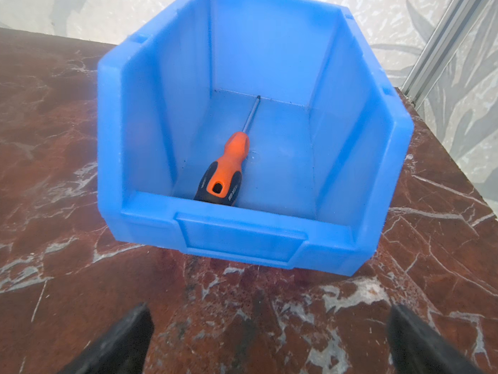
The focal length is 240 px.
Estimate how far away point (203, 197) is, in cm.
16.9
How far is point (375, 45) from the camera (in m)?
0.414
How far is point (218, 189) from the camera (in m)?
0.176
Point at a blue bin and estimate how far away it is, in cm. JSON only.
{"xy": [238, 42], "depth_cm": 27.5}
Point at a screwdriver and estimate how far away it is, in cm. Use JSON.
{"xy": [222, 179], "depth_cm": 17.9}
